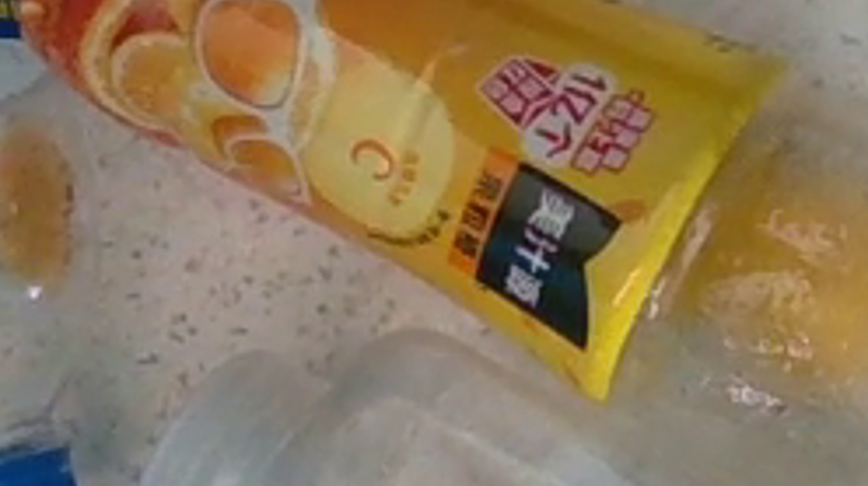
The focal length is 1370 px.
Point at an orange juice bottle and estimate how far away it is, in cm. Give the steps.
Pixel: (750, 263)
Opposite edges: (535, 353), (736, 46)
Size in pixels = sqrt((736 - 535)^2 + (353 - 46)^2) = 367 px
True size: about 5.6 cm
Depth = focal length * true size / size in pixels = 1370 * 5.6 / 367 = 20.9 cm
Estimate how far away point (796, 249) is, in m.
0.192
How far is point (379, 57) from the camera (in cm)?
21.5
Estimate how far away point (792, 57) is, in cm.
25.3
